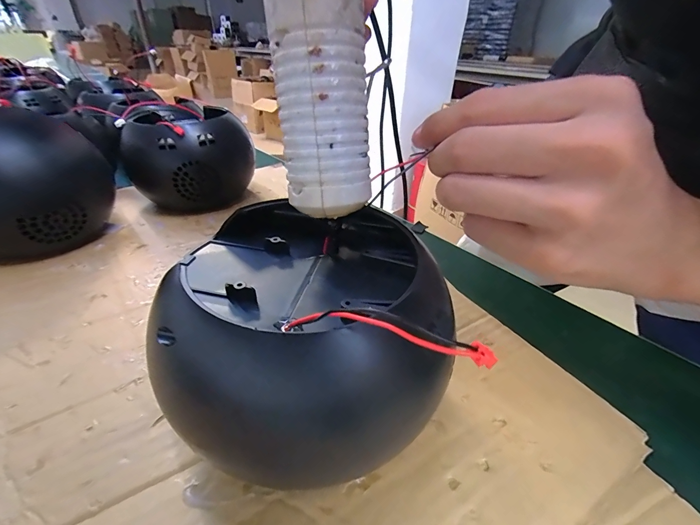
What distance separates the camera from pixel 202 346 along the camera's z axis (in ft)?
0.398

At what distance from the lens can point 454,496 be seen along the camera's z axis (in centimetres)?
14.6

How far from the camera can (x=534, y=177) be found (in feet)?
0.431

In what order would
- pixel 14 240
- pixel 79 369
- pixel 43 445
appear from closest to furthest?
pixel 43 445
pixel 79 369
pixel 14 240

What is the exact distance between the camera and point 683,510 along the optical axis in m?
0.149

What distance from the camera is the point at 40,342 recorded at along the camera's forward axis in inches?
8.20

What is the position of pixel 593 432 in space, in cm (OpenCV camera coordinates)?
(12.5, 8.8, 17.3)

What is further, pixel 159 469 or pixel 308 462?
pixel 159 469

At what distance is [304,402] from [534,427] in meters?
0.129

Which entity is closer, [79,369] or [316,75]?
[316,75]

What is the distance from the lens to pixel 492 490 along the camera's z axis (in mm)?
148

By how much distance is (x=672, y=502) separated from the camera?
5.97 inches

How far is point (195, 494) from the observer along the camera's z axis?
144mm

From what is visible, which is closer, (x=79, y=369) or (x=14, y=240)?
(x=79, y=369)

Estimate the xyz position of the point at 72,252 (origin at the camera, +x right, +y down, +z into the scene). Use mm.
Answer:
(-243, -9, 294)

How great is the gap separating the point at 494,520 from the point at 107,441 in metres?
0.177

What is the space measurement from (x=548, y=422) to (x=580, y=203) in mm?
120

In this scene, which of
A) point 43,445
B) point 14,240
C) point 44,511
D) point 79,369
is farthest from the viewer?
point 14,240

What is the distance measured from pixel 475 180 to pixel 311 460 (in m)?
0.126

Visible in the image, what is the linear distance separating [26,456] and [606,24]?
0.563m

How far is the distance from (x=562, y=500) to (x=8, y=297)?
1.189ft

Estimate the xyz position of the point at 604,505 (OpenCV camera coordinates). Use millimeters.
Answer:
(112, 107, 147)

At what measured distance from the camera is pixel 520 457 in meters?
0.161
